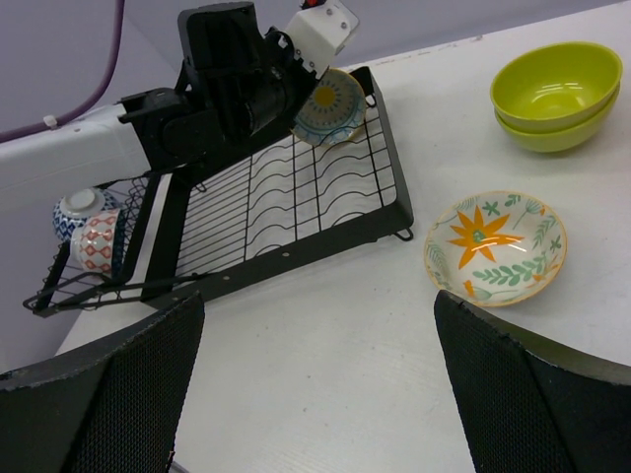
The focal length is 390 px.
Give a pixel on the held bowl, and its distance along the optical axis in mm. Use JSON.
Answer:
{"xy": [330, 106], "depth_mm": 571}

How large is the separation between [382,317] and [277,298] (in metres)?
0.16

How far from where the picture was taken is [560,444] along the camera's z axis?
2.78 inches

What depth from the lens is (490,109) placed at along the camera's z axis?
0.49 metres

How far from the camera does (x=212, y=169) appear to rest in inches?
28.27

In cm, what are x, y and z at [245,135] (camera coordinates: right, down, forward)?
(-8.1, -11.2, 40.3)

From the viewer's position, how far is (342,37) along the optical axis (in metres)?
0.40

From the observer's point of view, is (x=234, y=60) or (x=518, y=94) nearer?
(x=234, y=60)

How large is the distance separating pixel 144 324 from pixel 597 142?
465 mm

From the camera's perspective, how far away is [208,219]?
0.67m

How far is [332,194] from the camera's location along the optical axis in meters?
0.54

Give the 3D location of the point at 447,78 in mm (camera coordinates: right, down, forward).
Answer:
(181, -240, 563)

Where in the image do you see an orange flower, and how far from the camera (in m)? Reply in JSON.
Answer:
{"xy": [474, 236], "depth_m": 0.399}

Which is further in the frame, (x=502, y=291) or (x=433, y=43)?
(x=433, y=43)

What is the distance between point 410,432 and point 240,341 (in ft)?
0.83

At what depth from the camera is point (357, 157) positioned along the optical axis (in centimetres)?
55.1

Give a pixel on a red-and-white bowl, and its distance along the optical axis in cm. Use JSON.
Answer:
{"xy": [98, 240], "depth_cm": 51.3}

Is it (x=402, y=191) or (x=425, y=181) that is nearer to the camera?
(x=402, y=191)

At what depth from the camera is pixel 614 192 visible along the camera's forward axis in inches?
14.49

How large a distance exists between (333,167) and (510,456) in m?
0.51
